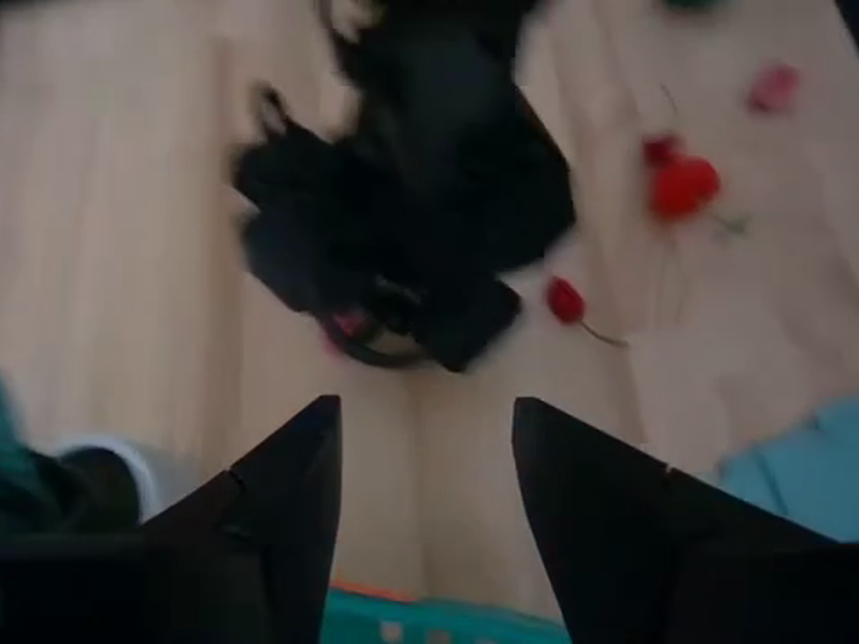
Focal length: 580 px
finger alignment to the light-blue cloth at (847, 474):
23.9 centimeters right and 12.2 centimeters down
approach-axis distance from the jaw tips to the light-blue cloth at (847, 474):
16.3 centimeters
